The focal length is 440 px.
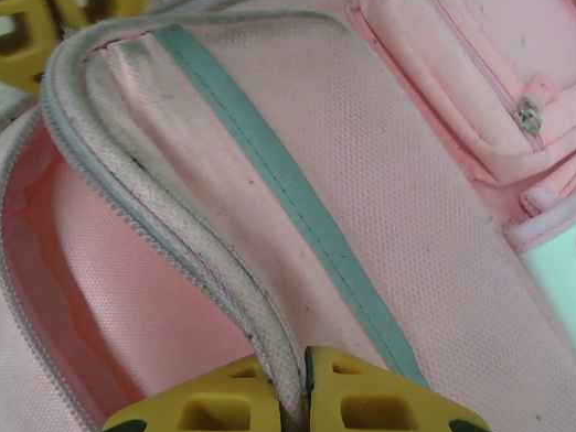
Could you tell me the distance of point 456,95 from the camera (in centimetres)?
17.5

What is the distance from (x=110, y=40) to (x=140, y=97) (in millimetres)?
16

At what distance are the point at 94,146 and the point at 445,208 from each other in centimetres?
11.0

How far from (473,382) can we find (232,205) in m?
0.090

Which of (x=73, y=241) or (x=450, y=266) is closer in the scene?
(x=73, y=241)

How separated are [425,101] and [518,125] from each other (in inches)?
1.57

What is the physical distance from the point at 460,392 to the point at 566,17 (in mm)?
208

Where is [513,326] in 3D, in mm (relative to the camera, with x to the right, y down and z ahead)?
(73, 36, 139)

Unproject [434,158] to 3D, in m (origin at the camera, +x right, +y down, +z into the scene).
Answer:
(0.051, -0.020, 0.150)

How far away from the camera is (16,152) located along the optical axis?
0.369 feet

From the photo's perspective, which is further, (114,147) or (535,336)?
(535,336)

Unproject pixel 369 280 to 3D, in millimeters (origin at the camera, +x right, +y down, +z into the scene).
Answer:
(22, 18, 118)

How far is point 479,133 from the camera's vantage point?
0.174 metres

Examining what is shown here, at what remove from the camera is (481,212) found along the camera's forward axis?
151 mm

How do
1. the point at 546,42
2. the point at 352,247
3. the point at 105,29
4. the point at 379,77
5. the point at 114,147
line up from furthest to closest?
the point at 546,42
the point at 379,77
the point at 352,247
the point at 105,29
the point at 114,147

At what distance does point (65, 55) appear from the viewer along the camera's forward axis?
0.294ft

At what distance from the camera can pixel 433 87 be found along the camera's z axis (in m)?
0.175

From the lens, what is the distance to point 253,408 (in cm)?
6.8

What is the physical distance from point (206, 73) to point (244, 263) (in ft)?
0.190

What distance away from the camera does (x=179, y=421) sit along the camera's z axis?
6.5 centimetres

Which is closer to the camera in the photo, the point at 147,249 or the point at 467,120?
the point at 147,249

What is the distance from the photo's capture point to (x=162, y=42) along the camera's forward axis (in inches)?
4.22

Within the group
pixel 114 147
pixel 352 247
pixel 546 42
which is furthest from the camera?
pixel 546 42
